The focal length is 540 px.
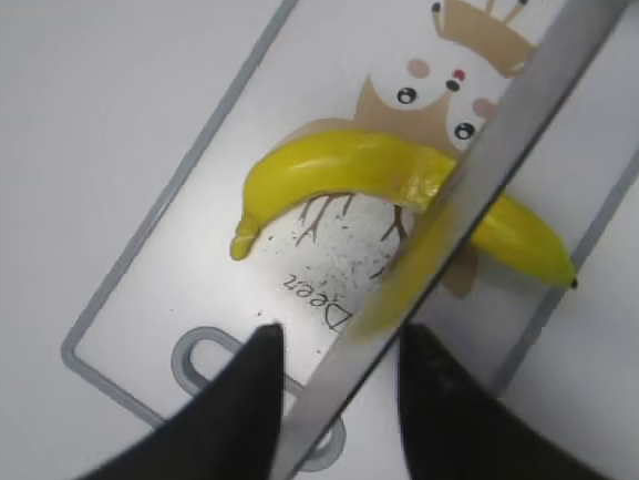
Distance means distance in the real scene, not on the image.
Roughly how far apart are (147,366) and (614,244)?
0.277m

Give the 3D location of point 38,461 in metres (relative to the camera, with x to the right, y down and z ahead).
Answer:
(-0.166, 0.131, 0.333)

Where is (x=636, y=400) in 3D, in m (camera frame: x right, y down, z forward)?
(0.180, 0.091, 0.311)

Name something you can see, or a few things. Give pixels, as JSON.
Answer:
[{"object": "steel blade", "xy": [462, 194]}]

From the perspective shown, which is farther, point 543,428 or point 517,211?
point 543,428

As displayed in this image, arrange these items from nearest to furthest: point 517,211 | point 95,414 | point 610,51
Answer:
point 517,211
point 610,51
point 95,414

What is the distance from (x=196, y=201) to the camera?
12.52 inches

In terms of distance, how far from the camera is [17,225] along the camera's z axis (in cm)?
33.0

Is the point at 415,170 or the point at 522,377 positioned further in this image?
the point at 522,377

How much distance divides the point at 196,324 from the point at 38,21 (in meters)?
0.202

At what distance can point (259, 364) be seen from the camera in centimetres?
9.8

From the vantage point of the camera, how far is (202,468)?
0.069 m

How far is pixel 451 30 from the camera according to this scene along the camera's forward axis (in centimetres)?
30.7

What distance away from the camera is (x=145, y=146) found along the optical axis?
323 mm

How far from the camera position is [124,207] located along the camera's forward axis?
12.78 inches

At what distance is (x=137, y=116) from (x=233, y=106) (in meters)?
0.057

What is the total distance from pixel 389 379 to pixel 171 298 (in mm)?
134

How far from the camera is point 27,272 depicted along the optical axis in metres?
0.330
